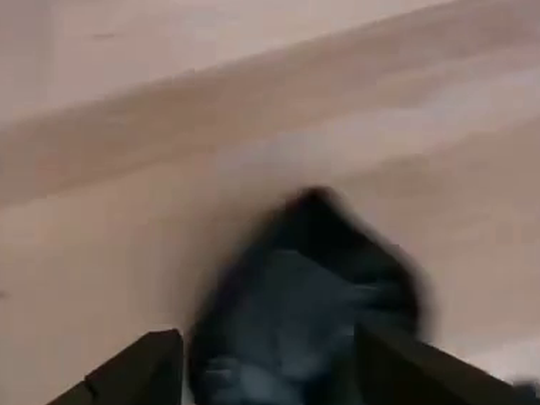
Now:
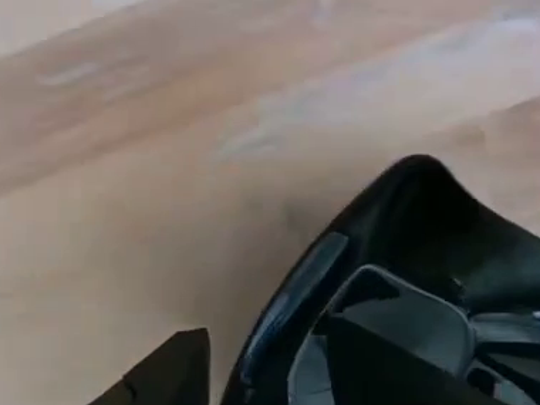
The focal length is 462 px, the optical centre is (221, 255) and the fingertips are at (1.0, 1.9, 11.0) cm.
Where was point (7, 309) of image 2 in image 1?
[58, 270]
